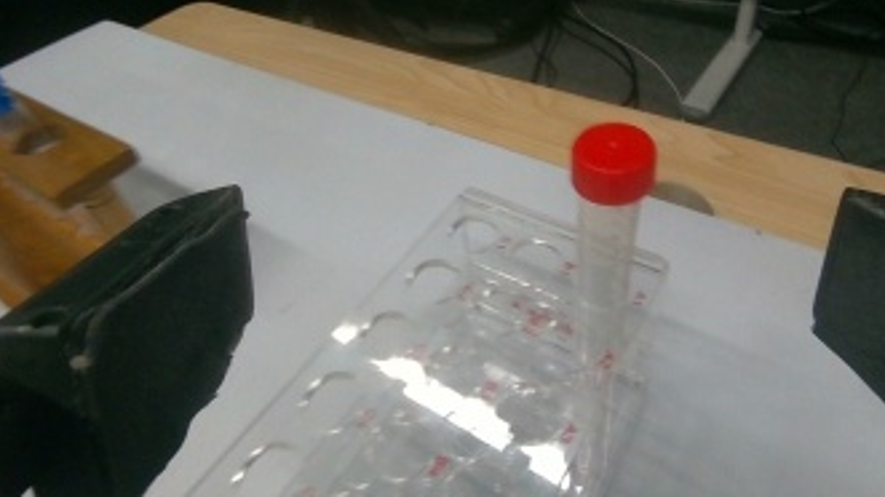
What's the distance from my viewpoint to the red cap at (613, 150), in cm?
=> Looks like 14.3 centimeters.
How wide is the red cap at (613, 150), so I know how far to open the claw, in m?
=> Something like 0.019 meters.
